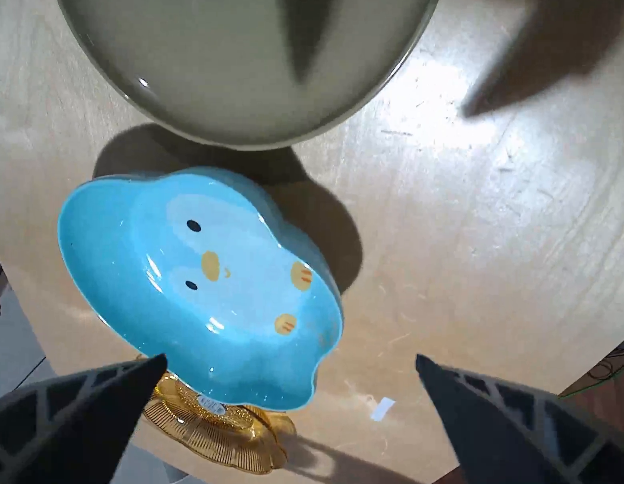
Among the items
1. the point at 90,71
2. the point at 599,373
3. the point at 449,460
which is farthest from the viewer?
the point at 599,373

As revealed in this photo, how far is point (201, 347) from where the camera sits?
1.165ft

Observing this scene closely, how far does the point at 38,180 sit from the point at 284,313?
0.252m

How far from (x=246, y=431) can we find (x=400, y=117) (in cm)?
42.6

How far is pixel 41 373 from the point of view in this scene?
204.9cm

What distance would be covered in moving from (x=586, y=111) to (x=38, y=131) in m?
0.366

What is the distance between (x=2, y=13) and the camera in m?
0.227

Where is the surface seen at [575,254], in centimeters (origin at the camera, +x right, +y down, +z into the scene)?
(14.6, 0.6, 20.9)

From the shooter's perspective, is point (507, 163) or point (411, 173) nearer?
point (507, 163)

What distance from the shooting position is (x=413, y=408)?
0.340 m

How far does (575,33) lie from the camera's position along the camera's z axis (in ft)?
0.494

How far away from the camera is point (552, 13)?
14.9 centimetres

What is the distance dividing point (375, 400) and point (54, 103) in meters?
0.365

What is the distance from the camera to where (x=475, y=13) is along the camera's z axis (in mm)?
160

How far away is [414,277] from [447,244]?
3.3 cm

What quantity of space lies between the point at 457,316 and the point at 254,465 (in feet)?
1.191

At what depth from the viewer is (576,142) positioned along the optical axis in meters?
0.176

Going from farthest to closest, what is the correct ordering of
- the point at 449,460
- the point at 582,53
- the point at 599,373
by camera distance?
the point at 599,373 > the point at 449,460 > the point at 582,53

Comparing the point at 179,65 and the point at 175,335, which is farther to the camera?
the point at 175,335

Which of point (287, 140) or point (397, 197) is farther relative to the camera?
point (397, 197)

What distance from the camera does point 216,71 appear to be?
203 millimetres

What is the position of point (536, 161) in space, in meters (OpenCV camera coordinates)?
(0.111, -0.040, 0.188)

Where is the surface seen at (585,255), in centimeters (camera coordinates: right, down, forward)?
(15.2, 0.7, 20.7)
